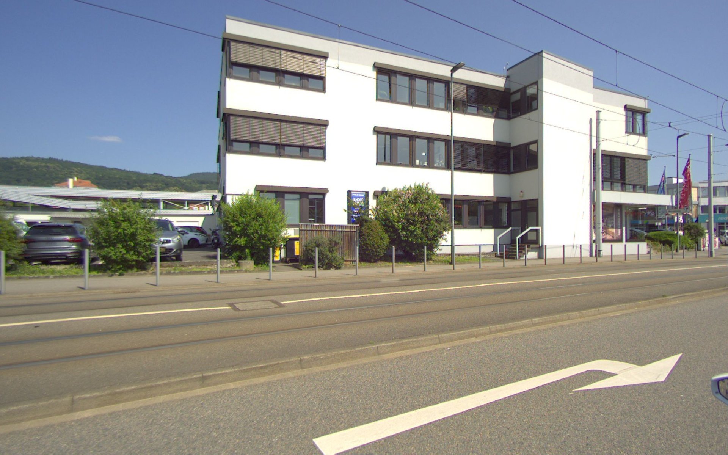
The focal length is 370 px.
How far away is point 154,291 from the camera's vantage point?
27.7ft

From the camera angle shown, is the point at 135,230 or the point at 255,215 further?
the point at 255,215

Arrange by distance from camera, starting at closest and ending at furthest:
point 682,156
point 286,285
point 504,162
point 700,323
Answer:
point 700,323 < point 286,285 < point 504,162 < point 682,156

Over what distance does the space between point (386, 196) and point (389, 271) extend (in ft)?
20.3

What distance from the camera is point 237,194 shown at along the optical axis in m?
15.3

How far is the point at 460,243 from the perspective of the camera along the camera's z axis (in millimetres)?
23092

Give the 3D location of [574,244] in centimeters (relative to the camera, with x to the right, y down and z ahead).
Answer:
(1335, 90, 2401)

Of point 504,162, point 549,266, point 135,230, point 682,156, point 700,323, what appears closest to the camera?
point 700,323

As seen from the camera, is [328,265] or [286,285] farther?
[328,265]

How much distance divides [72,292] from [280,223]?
7720 millimetres

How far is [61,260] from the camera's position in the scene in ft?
45.7

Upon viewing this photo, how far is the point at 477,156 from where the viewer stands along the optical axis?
77.7ft

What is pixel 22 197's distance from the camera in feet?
183

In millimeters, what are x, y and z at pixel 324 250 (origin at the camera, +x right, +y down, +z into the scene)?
(-1663, 754, 14834)

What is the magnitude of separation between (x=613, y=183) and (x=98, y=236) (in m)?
34.4

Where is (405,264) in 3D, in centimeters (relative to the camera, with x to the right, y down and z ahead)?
(166, 140, 1610)

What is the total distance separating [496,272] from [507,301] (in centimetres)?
570

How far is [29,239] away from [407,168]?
16.7 m

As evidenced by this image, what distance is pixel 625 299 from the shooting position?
7779 millimetres

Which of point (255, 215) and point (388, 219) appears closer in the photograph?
point (255, 215)

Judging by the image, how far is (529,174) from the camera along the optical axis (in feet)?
75.3

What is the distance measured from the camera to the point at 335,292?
8.00m

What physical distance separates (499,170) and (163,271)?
20.2 metres
